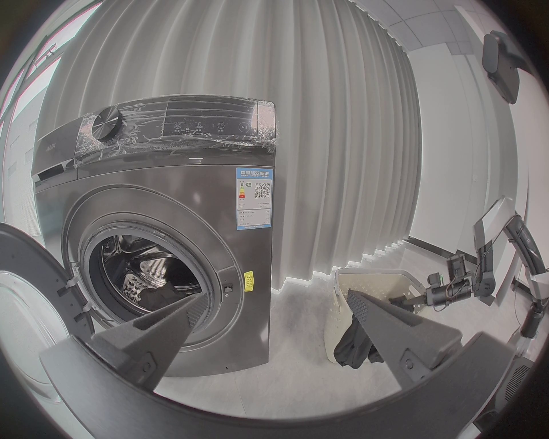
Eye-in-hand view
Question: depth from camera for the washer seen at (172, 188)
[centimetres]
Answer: Around 20.8 cm.

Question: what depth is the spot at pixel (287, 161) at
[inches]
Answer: Roughly 27.2 in.

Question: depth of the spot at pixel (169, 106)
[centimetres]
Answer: It's 16.9 cm away.

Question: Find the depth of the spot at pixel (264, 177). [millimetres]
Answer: Roughly 258 mm.

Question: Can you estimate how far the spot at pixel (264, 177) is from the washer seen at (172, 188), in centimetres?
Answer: They're about 15.6 cm apart.

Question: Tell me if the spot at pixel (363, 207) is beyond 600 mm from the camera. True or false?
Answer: true

